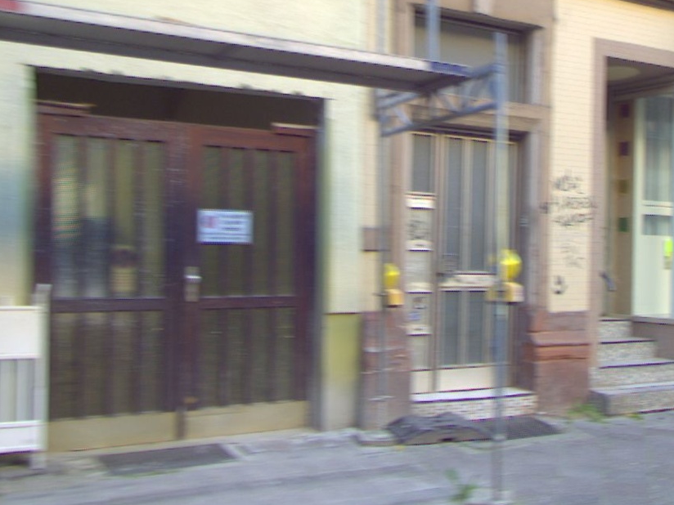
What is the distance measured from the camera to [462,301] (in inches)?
290

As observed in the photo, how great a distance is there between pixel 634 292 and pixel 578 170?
2.02m

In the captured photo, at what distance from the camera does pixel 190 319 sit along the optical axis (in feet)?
20.2

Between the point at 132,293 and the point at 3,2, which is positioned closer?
the point at 3,2

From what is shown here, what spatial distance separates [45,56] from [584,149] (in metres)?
4.81

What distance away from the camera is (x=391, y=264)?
664 centimetres

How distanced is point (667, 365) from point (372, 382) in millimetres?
3542

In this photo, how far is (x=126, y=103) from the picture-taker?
1078 centimetres

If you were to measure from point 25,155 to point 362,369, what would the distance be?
296 centimetres

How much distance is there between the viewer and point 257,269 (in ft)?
25.2

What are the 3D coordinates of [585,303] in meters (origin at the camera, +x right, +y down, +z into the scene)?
(2.38, 0.47, 7.65)

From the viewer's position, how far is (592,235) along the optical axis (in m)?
7.60

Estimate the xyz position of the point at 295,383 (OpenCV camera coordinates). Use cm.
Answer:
(-33, 102, 650)

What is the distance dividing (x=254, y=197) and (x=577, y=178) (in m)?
3.05

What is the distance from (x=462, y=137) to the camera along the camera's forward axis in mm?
7235

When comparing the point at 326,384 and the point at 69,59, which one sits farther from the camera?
the point at 326,384

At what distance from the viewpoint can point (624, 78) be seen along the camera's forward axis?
28.3 feet

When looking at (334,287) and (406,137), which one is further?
(406,137)

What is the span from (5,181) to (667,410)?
5.96 meters

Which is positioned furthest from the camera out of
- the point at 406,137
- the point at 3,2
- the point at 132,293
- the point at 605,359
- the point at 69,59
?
the point at 605,359

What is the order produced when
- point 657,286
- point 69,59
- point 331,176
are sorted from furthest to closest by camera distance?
point 657,286 > point 331,176 > point 69,59

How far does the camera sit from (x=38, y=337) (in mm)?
5609

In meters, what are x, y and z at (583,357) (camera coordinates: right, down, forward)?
(2.34, 0.95, 7.57)
